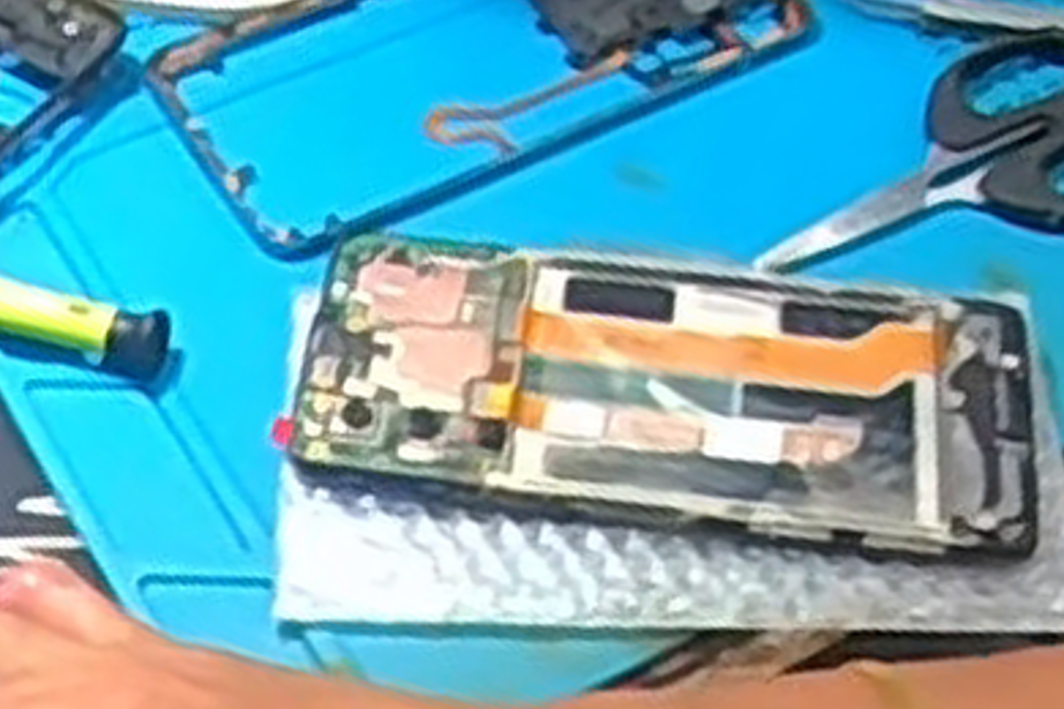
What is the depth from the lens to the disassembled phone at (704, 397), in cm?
47.5
